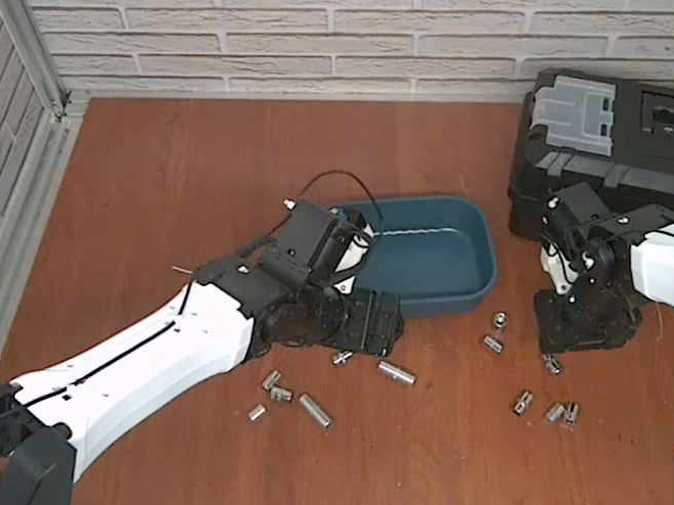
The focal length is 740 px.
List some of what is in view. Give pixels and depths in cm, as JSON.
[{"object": "long chrome socket", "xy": [311, 406], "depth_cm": 89.7}]
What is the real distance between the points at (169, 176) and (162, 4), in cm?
26.2
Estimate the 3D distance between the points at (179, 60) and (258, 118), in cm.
16.0
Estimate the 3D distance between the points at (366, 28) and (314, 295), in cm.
56.9
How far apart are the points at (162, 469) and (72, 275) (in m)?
0.313
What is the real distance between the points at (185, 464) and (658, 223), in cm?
58.9
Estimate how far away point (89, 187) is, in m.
1.117
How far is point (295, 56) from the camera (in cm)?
120.8
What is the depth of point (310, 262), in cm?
66.7
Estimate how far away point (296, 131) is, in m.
1.200
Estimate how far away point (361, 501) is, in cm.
83.6
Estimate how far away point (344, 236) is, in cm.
69.0
